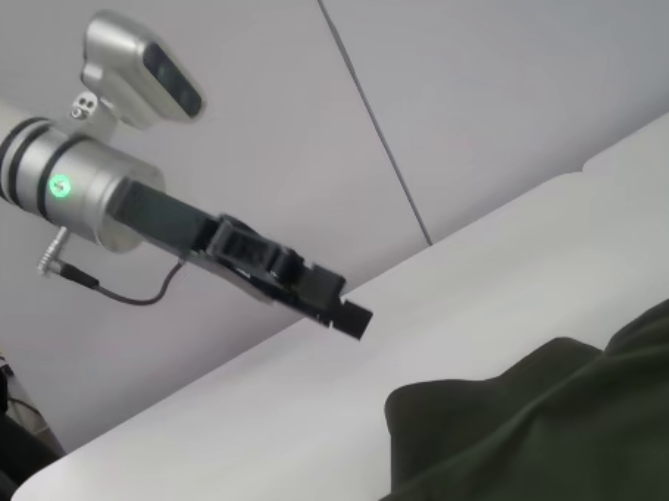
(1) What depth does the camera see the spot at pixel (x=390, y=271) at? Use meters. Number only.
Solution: 0.861
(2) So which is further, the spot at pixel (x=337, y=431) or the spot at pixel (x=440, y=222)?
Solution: spot at pixel (x=440, y=222)
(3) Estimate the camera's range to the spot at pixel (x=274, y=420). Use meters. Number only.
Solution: 0.690
